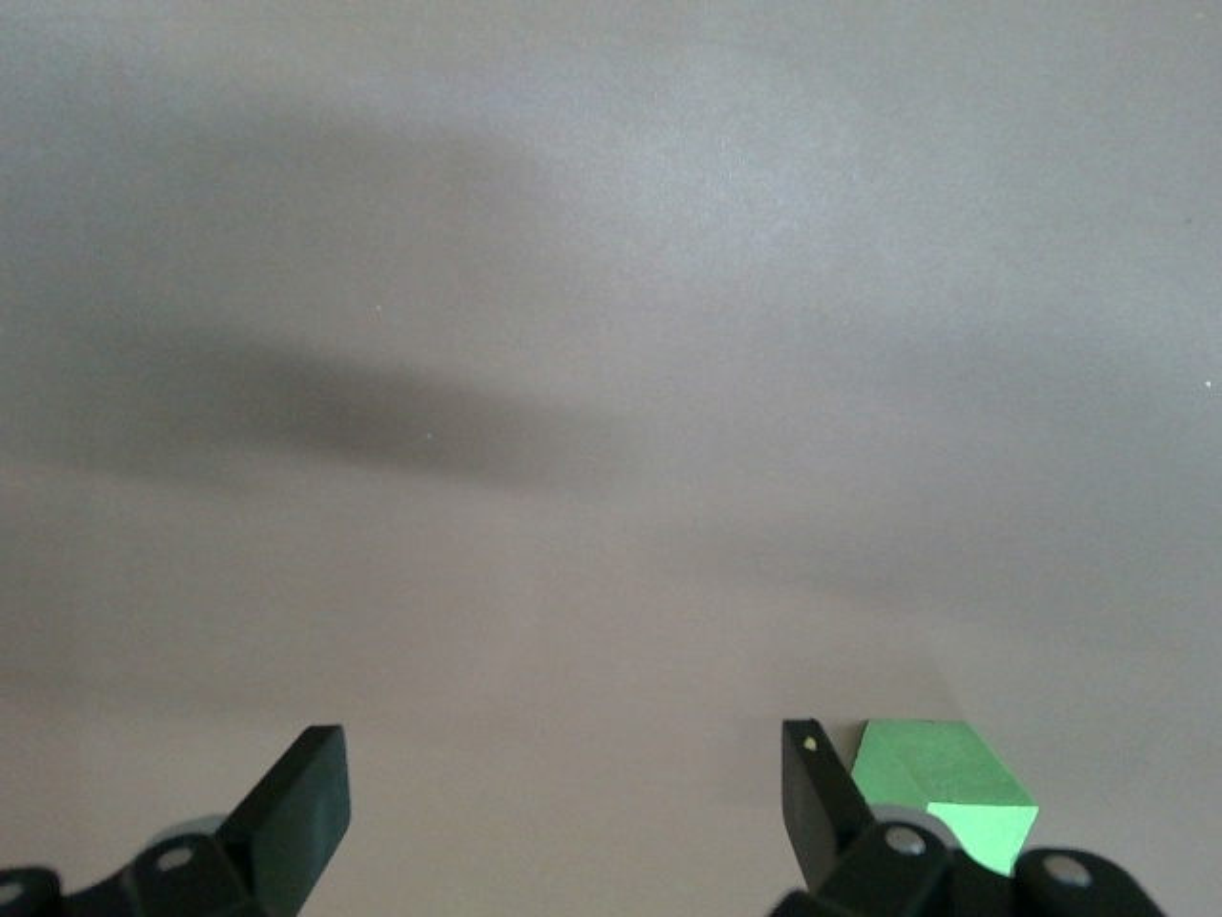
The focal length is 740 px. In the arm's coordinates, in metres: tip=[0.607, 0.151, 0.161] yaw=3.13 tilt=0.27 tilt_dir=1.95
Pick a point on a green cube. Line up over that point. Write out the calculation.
Green cube: at (930, 765)
Where the gripper would land: (544, 466)
Error right in the picture ~ 0.184 m
Error up in the picture ~ -0.162 m
Picture right, in the arm's axes = (cos(yaw), sin(yaw)) = (cos(3.13), sin(3.13)) = (-1.000, 0.012)
Picture up, in the arm's axes = (-sin(yaw), cos(yaw)) = (-0.012, -1.000)
Move = error right * picture right + error up * picture up = 0.184 * (-1.000, 0.012) + (-0.162) * (-0.012, -1.000) = (-0.182, 0.164) m
Goal = tip + move = (0.607, 0.151) + (-0.182, 0.164) = (0.425, 0.315) m
Length of the move = sqrt((-0.182)**2 + 0.164**2) = 0.245 m
Lined up before moving (within 0.02 m)? 0.245 >= 0.02, so no
